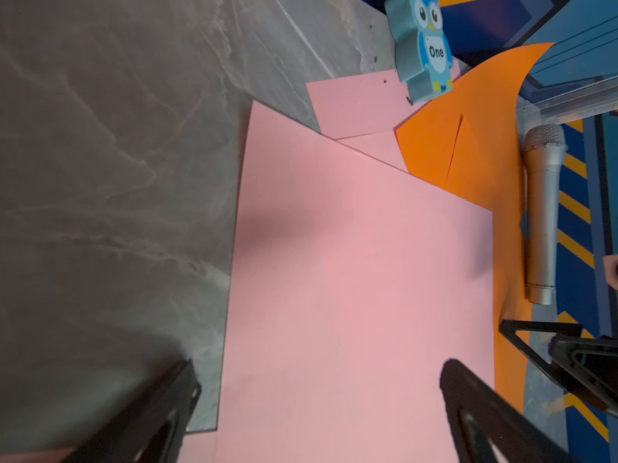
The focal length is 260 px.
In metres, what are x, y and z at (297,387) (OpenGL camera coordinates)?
(-0.005, -0.071, -0.127)

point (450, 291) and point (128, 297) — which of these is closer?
point (128, 297)

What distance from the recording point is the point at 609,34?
28.6cm

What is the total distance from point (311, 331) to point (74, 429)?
0.089m

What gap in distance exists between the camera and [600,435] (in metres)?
0.506

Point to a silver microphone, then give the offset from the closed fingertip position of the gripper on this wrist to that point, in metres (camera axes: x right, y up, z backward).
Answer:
(540, 212), offset (0.326, 0.075, -0.258)

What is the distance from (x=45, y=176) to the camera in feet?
0.258

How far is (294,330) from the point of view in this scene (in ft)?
0.418

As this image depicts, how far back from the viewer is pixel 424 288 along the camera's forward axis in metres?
0.199

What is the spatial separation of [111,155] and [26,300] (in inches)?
1.79

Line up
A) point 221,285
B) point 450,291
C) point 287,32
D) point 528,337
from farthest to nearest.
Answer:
point 528,337 > point 450,291 > point 287,32 > point 221,285

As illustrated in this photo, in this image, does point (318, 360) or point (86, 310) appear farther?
point (318, 360)

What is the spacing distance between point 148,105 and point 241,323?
85mm

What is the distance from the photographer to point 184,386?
90 millimetres

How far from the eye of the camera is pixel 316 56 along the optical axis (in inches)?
5.54

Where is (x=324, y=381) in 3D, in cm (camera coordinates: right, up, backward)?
(0.8, -7.4, -13.7)

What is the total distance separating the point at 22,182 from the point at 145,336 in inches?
2.16

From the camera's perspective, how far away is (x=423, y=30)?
0.177m
